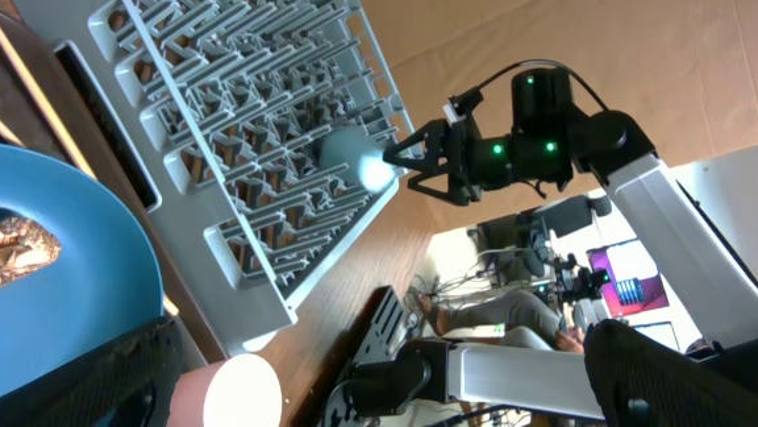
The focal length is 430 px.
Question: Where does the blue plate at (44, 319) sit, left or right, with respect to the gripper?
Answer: left

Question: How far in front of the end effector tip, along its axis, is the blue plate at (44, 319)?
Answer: about 0.155 m

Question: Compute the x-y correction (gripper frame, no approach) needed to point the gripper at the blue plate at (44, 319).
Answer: left: 0.240 m / down: 0.139 m

